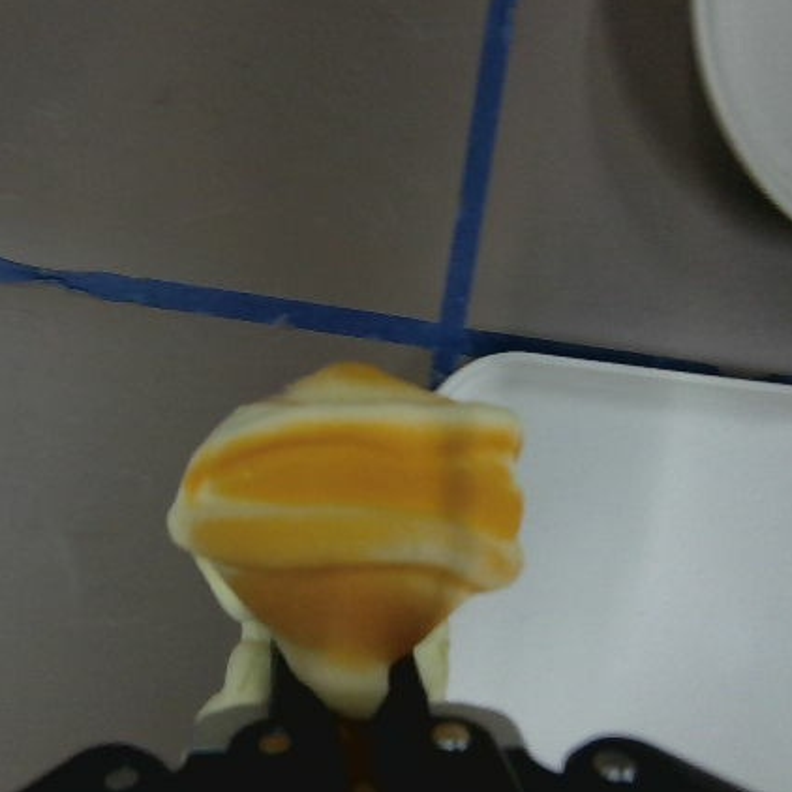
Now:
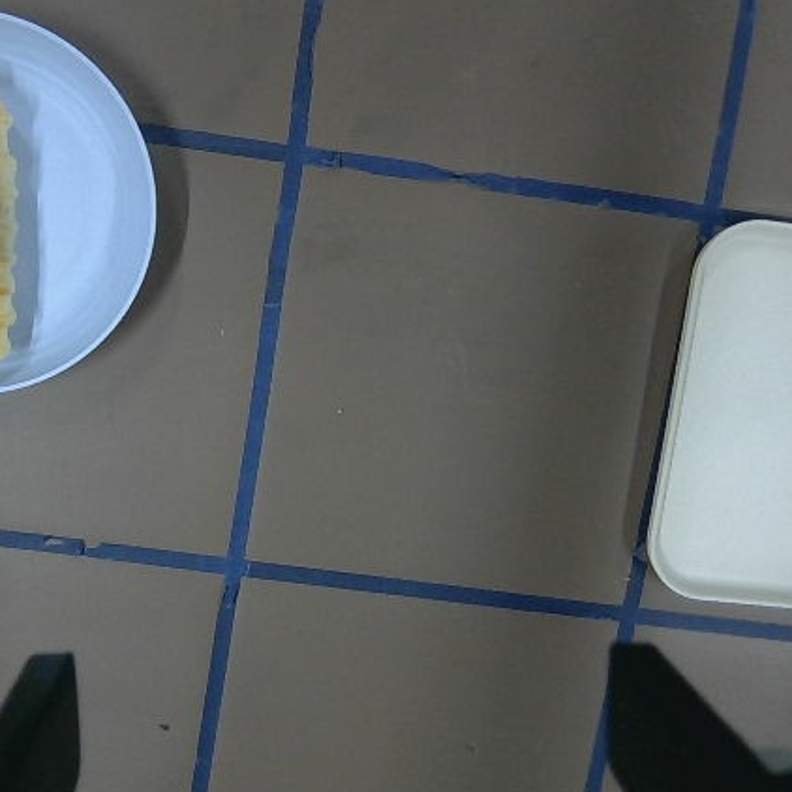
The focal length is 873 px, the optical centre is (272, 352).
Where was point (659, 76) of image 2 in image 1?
[366, 123]
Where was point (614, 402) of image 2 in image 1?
hidden
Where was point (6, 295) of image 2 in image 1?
out of view
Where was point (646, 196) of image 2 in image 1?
[349, 309]
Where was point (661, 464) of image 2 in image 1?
hidden
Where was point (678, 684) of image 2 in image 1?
on the gripper
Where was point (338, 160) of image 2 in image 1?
out of view
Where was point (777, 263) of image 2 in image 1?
[549, 412]
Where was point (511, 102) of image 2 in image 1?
[129, 159]
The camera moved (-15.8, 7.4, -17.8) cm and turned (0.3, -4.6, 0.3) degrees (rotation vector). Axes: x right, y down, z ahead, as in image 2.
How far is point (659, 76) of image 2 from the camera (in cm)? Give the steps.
In image 1: (366, 123)
Lens distortion: small
Without the rotation = (366, 123) rotated by (-0.3, 4.6, -0.3) degrees = (436, 125)
Shift in x = 436 - 659 = -223 px
Pixels from centre = 436 - 272 = 164 px
Depth = (focal length * move right - pixels from centre * move ahead) / shift = (873 * (-15.8) - 164 * (-17.8)) / (-223) = (-13793.4 - (-2919.2)) / (-223) = -10874.2 / (-223) = 48.8 cm
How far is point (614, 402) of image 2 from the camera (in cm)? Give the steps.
In image 1: hidden, so can't triangulate
Depth by eye: about 50.5 cm
